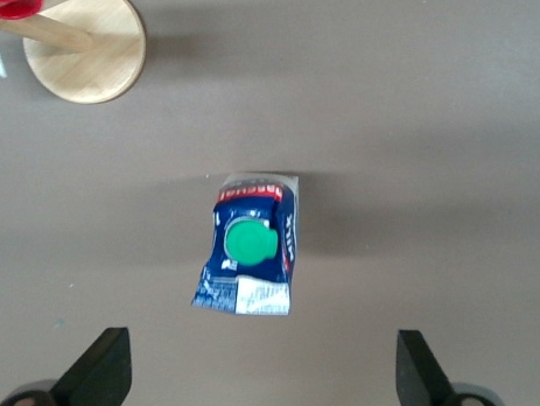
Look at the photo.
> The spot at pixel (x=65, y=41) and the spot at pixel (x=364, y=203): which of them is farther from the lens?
The spot at pixel (x=364, y=203).
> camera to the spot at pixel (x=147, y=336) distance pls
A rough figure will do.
Approximately 0.55 m.
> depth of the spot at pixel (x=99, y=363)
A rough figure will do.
Approximately 0.13 m.
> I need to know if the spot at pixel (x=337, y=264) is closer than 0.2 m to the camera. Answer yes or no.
No.
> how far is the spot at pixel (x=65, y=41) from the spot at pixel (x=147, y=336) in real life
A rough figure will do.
Approximately 0.34 m.
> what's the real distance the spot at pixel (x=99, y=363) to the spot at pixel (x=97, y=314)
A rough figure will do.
Approximately 0.45 m.
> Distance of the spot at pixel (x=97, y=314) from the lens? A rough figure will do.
Approximately 0.54 m.
